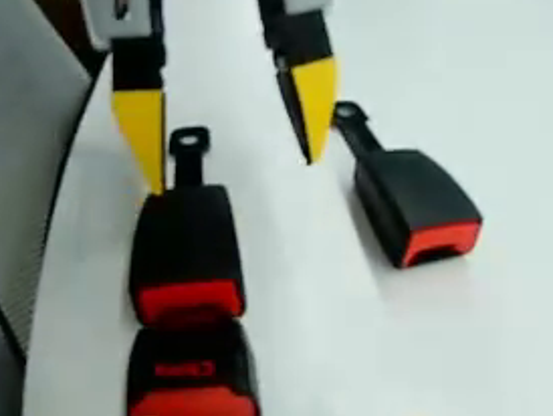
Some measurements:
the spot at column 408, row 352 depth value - 181mm
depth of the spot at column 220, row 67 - 370mm
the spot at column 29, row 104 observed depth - 276mm
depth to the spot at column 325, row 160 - 276mm
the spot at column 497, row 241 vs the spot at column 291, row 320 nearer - the spot at column 291, row 320
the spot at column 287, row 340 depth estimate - 186mm
